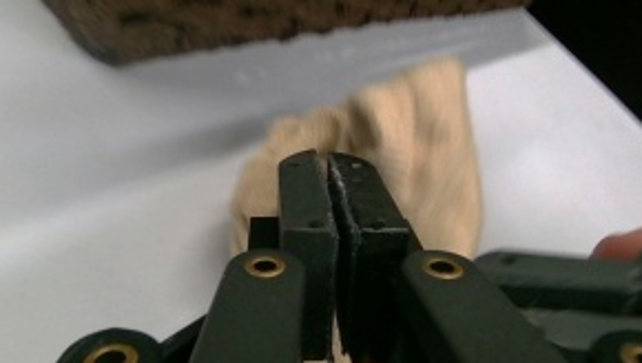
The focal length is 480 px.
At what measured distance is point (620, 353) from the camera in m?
0.059

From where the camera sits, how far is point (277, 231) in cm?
8.4

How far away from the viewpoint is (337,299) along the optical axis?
82 millimetres

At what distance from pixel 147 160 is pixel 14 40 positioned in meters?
0.051

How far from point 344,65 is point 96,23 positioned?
114 millimetres

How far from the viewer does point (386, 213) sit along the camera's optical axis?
0.081 m

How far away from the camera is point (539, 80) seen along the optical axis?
1.103 ft

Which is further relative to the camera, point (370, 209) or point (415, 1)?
point (415, 1)

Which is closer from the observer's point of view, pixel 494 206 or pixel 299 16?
pixel 299 16

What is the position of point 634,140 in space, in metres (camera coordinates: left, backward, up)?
(-0.227, -0.374, 0.030)

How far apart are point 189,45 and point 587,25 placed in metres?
0.404

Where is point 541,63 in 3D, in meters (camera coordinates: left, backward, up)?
(-0.156, -0.360, 0.085)

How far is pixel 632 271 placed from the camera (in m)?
0.102

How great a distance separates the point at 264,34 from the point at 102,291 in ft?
0.386

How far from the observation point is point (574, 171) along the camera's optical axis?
28.5 cm

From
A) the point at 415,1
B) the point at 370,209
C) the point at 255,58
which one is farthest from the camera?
the point at 415,1

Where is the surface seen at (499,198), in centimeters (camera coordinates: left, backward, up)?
(-7.9, -22.3, -0.7)

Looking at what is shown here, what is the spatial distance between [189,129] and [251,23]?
0.170ft

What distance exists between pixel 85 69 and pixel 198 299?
0.251 ft

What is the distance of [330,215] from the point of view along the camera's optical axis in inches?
3.13

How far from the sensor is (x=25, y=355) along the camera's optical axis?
0.088 meters

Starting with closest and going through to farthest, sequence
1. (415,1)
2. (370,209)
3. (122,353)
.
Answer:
(122,353)
(370,209)
(415,1)

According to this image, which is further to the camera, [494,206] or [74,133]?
[494,206]
